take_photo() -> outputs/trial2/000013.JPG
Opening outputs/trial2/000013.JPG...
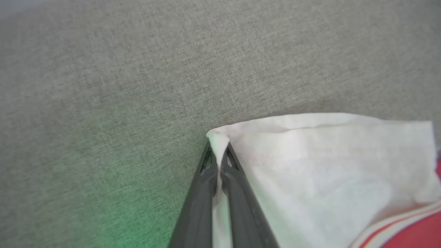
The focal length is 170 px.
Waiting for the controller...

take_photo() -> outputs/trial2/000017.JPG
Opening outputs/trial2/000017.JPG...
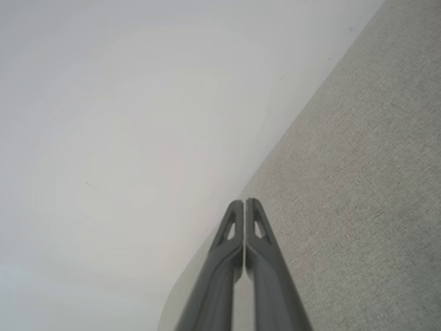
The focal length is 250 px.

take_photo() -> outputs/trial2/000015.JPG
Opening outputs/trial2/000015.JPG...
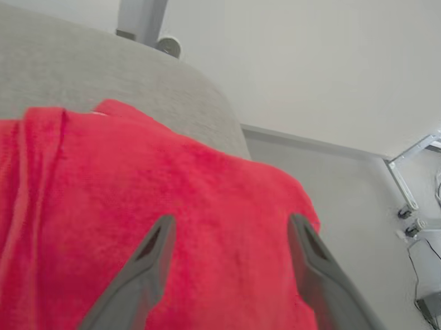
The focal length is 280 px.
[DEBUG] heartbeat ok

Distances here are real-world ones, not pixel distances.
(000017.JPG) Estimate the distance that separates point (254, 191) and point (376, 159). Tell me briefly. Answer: roughly 246 mm
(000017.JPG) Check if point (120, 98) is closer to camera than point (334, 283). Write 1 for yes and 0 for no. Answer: 0
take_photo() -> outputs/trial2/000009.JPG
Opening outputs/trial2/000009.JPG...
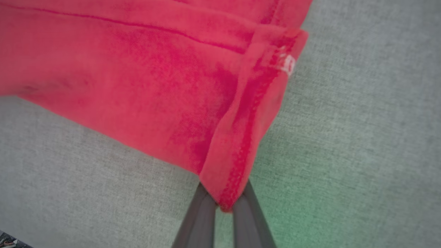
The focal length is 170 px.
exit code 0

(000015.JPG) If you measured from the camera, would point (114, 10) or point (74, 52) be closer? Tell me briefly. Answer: The nearer one is point (74, 52).
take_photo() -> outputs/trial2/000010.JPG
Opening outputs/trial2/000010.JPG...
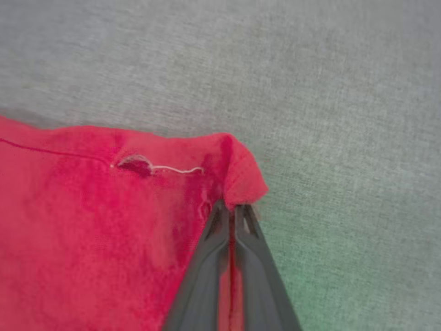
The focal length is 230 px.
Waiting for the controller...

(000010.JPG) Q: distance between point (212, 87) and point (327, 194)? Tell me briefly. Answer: 90 mm
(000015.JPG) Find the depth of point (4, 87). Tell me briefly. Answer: Roughly 206 mm from the viewpoint.
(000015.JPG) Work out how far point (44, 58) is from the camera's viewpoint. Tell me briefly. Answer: 243 mm, roughly.
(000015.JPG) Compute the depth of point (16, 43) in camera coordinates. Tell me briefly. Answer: Estimated at 239 mm.
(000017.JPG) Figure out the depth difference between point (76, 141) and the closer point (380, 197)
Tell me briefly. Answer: The gap is 260 mm.
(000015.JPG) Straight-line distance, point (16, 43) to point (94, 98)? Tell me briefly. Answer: Straight line: 85 mm.
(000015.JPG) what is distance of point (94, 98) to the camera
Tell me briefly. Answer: It's 241 mm away.
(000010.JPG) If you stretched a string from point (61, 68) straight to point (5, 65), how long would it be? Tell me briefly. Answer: Looks like 37 mm.
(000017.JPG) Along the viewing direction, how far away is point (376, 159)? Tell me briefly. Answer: Somewhere near 203 mm.
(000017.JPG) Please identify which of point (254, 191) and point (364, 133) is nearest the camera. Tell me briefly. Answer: Point (364, 133) is nearer the lens.
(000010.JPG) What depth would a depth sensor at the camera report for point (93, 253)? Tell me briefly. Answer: It's roughly 114 mm from the lens.
